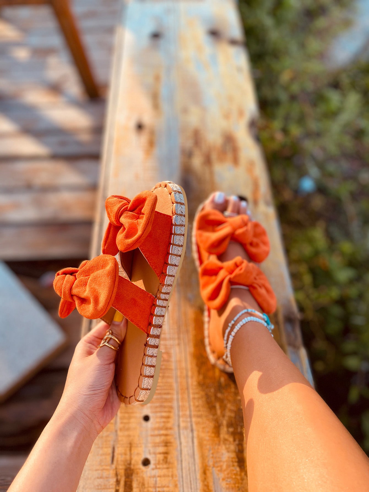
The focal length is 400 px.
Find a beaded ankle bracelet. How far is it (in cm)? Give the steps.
Location: (241, 324)
Opposite edges: (223, 355), (264, 312)
Span in the image = √((264 - 223)² + (355 - 312)²) = 59 px
Real span ≈ 7.1 cm
Depth = focal length × real span / span in the image = 400 × 7.1 / 59 = 48.1 cm
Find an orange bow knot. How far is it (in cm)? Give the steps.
Location: (235, 276)
Opposite edges: (200, 275), (273, 292)
Span in the image = √((273 - 200)² + (292 - 275)²) = 75 px
Real span ≈ 9.4 cm
Depth = focal length × real span / span in the image = 400 × 9.4 / 75 = 50.1 cm
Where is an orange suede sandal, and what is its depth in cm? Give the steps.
Location: (149, 272)
Opposite edges: (133, 402), (159, 183)
Span in the image = √((159 - 133)² + (402 - 183)²) = 221 px
Real span ≈ 25.2 cm
Depth = focal length × real span / span in the image = 400 × 25.2 / 221 = 45.6 cm
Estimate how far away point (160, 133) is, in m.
0.668
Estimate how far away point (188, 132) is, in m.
0.669
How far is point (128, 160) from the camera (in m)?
0.643
